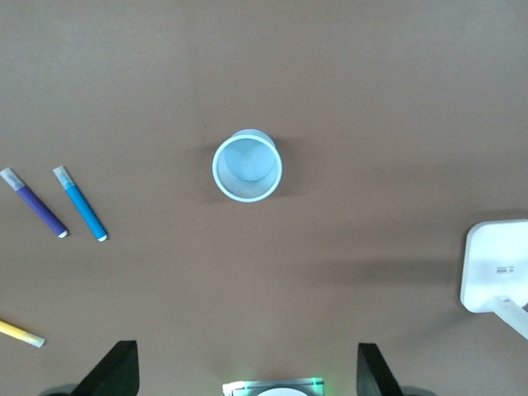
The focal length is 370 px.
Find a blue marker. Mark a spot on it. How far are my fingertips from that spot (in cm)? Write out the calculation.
Where the fingertips would meet: pixel (252, 352), depth ≈ 16.4 cm
Blue marker: pixel (74, 193), depth ≈ 58.5 cm
Ahead = object depth − fingertip depth = 58.5 − 16.4 = 42.1 cm
Right of the fingertips ≈ -30.8 cm
Down from the fingertips ≈ -9.6 cm
Distance = √(ahead² + right² + down²) = √(42.1² + (-30.8)² + (-9.6)²) = 53.0 cm
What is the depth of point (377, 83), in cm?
54.4
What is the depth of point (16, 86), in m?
0.54
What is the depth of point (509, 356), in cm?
71.0
